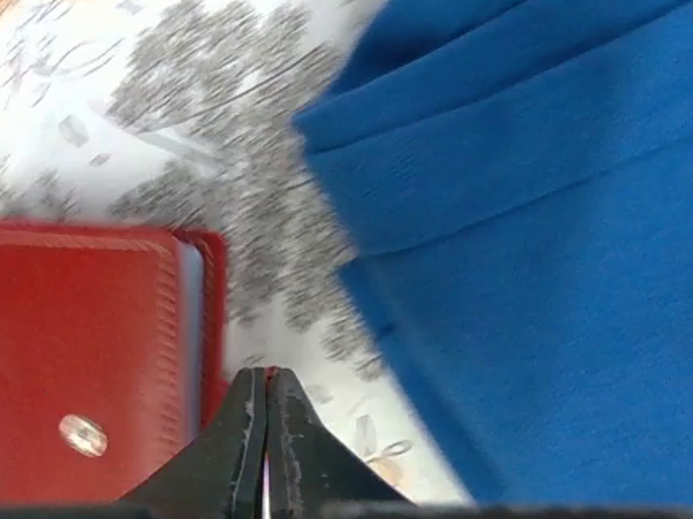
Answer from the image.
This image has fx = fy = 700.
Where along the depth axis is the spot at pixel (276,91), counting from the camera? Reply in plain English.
Looking through the camera, the spot at pixel (276,91) is about 18.3 centimetres away.
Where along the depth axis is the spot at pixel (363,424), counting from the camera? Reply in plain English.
Looking through the camera, the spot at pixel (363,424) is about 18.8 centimetres away.
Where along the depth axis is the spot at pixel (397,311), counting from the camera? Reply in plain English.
Looking through the camera, the spot at pixel (397,311) is about 15.7 centimetres away.
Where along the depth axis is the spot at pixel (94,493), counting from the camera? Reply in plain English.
Looking through the camera, the spot at pixel (94,493) is about 16.6 centimetres away.
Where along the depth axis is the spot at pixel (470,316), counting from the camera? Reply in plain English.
Looking through the camera, the spot at pixel (470,316) is about 14.9 centimetres away.
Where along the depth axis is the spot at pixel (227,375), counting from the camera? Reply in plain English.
Looking through the camera, the spot at pixel (227,375) is about 19.2 centimetres away.
